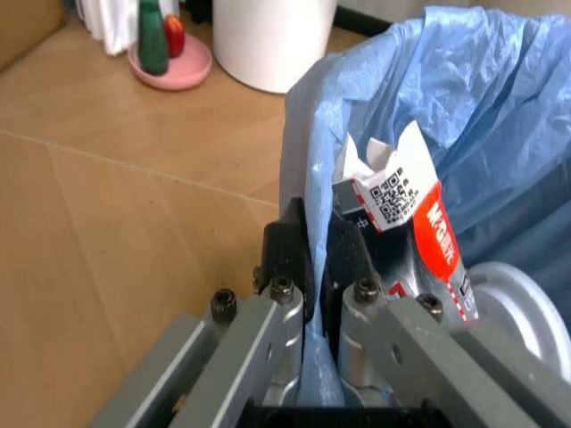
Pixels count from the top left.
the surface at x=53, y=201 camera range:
50 cm
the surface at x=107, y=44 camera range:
73 cm
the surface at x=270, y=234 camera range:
11 cm
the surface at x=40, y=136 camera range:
57 cm
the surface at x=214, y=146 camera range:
66 cm
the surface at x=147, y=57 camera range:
71 cm
